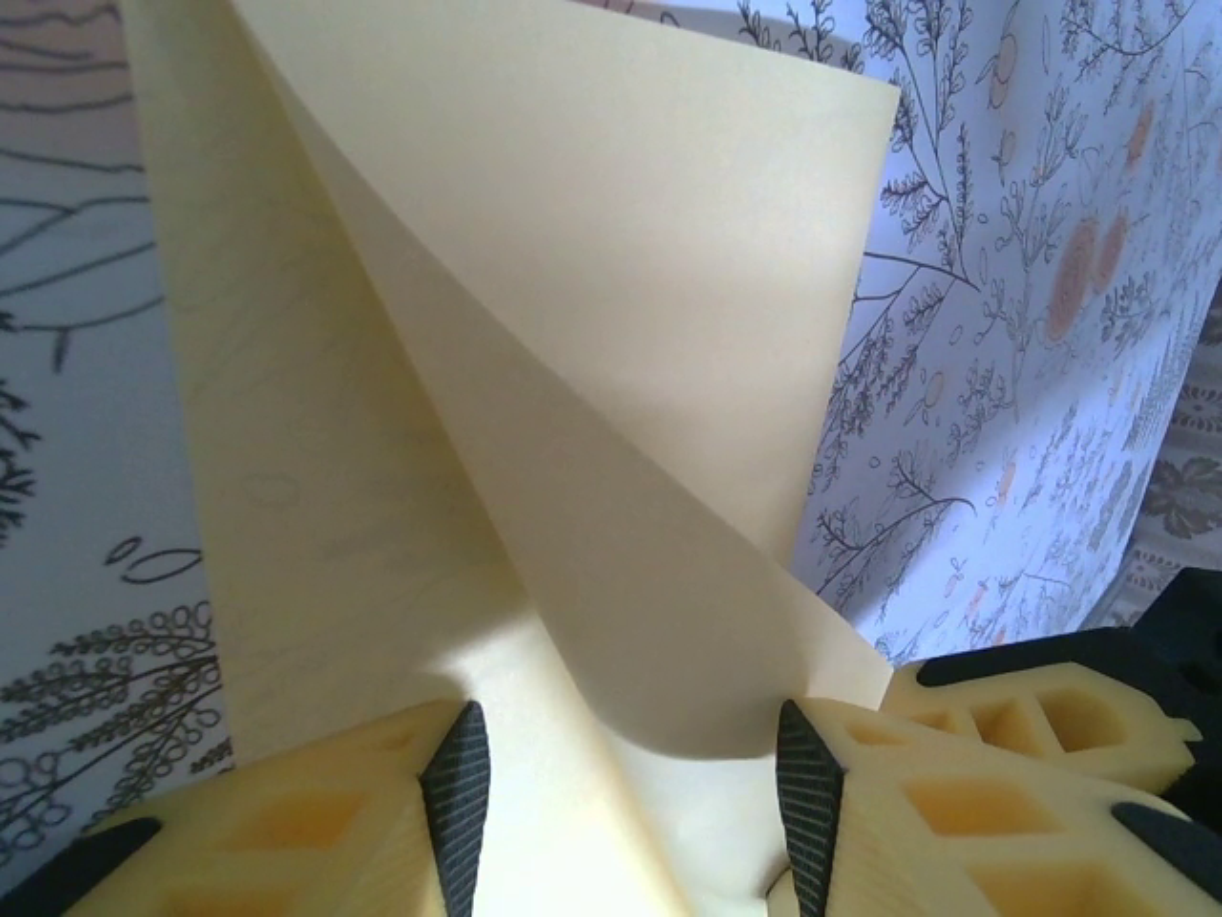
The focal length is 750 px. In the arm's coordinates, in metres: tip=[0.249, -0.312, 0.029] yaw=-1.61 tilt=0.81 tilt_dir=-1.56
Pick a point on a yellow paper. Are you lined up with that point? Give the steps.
Yellow paper: at (573, 383)
Spot straight below the gripper: (584, 699)
Offset right in the image ≈ 0.005 m
Offset up in the image ≈ 0.042 m
Image right, in the arm's axes = (cos(yaw), sin(yaw)) = (cos(-1.61), sin(-1.61)) = (-0.039, -0.999)
Image up, in the arm's axes = (-sin(yaw), cos(yaw)) = (0.999, -0.039)
Move = offset right × image right + offset up × image up = 0.005 × (-0.039, -0.999) + 0.042 × (0.999, -0.039) = (0.042, -0.007) m
New position = tip + move = (0.249, -0.312) + (0.042, -0.007) = (0.291, -0.319) m
Distance to move = √(0.042² + (-0.007)²) = 0.043 m
Lined up (within 0.02 m)? 0.043 ≥ 0.02, so no
